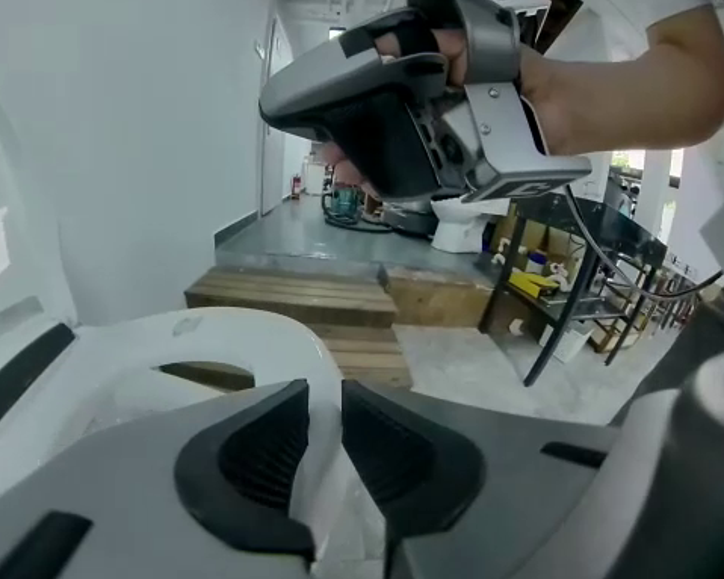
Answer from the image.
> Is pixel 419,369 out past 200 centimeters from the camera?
no
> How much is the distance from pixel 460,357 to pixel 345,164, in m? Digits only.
1.220
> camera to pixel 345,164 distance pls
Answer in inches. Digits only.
5.4
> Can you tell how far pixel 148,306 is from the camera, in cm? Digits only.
62.8
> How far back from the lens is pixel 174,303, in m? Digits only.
0.803
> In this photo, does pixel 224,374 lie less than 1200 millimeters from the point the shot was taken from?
yes
